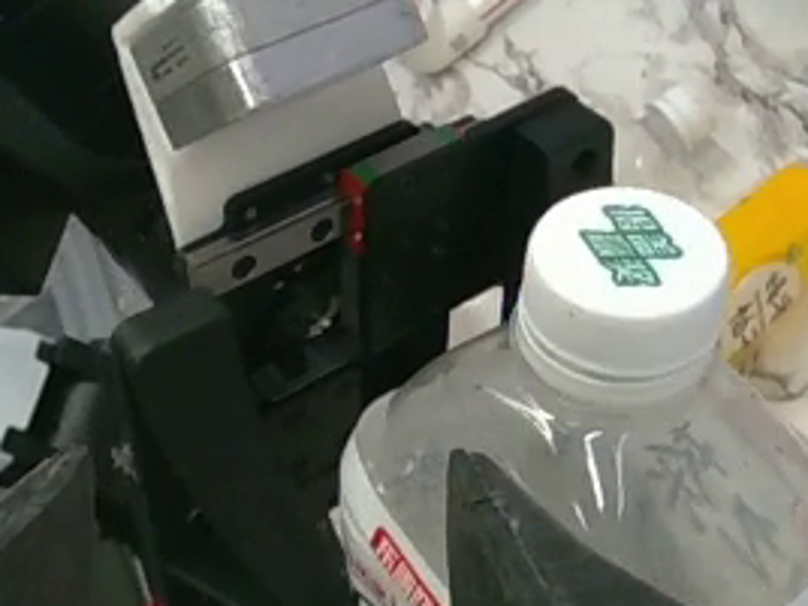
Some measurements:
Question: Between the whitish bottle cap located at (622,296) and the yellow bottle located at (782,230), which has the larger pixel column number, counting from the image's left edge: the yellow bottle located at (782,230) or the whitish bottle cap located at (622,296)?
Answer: The yellow bottle

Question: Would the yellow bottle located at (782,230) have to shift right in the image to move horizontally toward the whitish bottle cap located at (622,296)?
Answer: No

